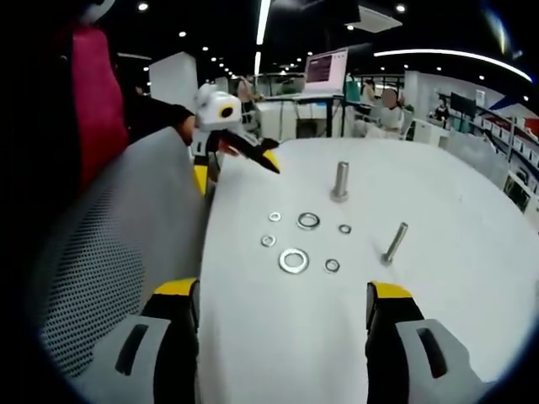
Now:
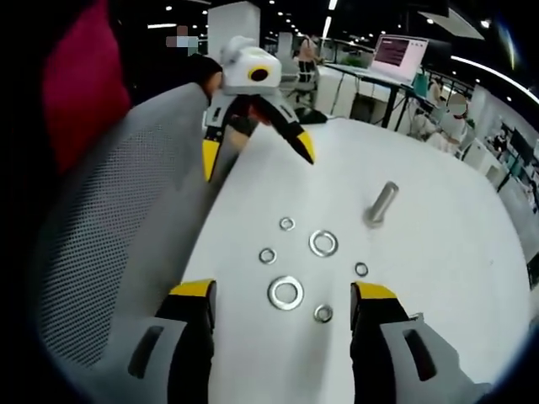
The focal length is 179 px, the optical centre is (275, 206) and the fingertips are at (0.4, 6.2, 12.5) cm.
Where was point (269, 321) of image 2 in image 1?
[289, 284]
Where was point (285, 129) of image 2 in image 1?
[252, 152]
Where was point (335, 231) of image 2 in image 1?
[313, 211]
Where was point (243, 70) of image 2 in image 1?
[215, 110]
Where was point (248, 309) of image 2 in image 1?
[267, 281]
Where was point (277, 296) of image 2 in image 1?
[288, 264]
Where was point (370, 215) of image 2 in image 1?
[335, 193]
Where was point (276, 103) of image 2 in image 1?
[241, 133]
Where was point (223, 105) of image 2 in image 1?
[203, 140]
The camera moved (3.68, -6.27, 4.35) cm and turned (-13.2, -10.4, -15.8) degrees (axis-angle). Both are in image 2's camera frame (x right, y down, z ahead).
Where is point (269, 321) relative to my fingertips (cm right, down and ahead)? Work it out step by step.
In image 1: (289, 284)
Lens distortion: too large to triangulate
Estimated depth ≈ 14.7 cm
Right of the camera ≈ -0.5 cm
Down from the camera ≈ 11.1 cm
Offset = (right, down, depth) - fingertips = (-0.5, 11.1, 14.7) - (0.4, 6.2, 12.5) = (-0.9, 4.9, 2.2) cm
Between the fingers? no
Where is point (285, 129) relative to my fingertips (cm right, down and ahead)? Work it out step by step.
In image 1: (252, 152)
Lens distortion: too large to triangulate
Estimated depth ≈ 24.3 cm
Right of the camera ≈ 1.5 cm
Down from the camera ≈ -11.2 cm
Offset = (right, down, depth) - fingertips = (1.5, -11.2, 24.3) - (0.4, 6.2, 12.5) = (1.1, -17.4, 11.8) cm
Between the fingers? no
